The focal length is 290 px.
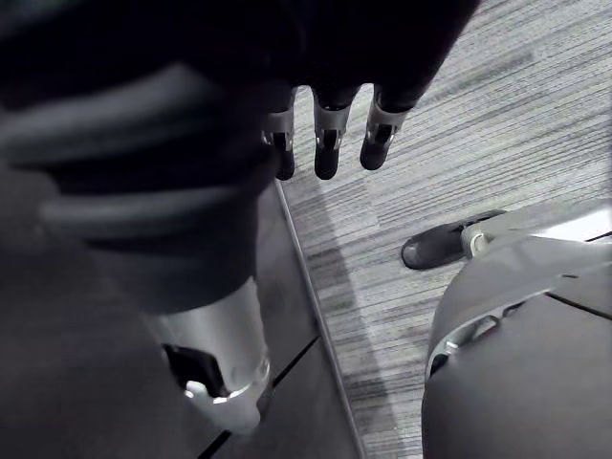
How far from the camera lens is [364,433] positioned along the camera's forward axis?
57.7 cm

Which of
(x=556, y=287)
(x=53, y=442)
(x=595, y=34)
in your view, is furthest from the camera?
(x=595, y=34)

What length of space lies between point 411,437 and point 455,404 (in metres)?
0.573

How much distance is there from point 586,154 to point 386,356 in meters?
0.499

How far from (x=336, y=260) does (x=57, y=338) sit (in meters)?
0.544

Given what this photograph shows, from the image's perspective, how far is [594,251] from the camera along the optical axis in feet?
0.413

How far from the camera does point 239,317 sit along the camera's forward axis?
0.071m

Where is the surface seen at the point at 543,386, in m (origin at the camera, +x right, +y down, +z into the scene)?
(0.065, 0.039, 0.075)

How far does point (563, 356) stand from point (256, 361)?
0.086 meters

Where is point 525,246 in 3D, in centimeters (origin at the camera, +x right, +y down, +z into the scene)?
(12.9, 0.3, 16.2)

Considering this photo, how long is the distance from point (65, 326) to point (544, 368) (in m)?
0.159

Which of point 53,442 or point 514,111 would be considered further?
point 514,111

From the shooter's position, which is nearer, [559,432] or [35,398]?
[559,432]

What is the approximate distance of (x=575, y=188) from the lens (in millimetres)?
482

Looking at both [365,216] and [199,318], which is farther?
[365,216]

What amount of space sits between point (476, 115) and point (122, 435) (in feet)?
2.199

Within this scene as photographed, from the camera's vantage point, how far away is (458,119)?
0.553 metres

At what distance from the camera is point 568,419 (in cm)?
6.5

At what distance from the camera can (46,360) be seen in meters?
0.098

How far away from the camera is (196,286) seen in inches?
2.40

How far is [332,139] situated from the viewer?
0.493 feet

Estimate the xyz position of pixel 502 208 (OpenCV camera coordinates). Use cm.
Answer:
(37.2, -5.7, 52.0)

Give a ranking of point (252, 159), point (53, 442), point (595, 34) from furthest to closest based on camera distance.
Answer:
point (595, 34)
point (53, 442)
point (252, 159)
